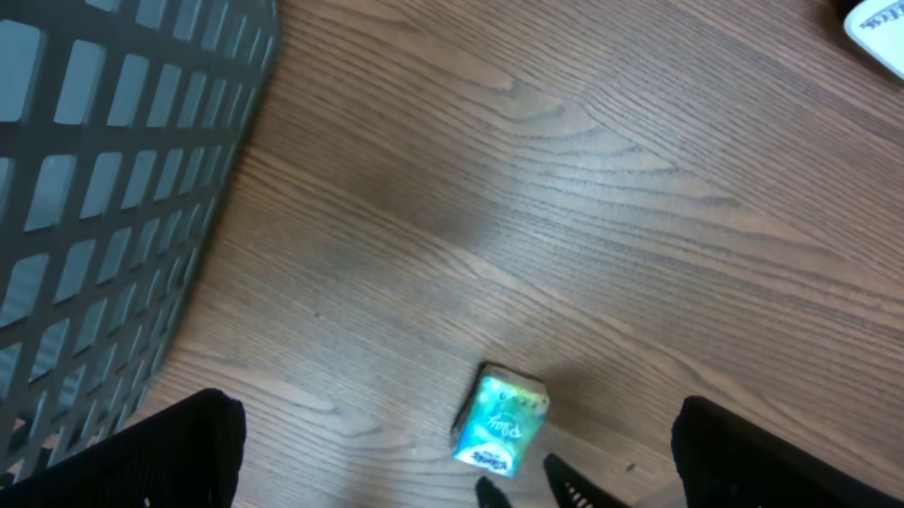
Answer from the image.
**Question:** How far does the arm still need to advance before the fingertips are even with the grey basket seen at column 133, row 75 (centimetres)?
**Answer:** 10.0

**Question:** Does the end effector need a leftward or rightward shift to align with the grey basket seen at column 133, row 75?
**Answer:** left

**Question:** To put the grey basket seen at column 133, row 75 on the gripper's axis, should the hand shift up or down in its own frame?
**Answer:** up

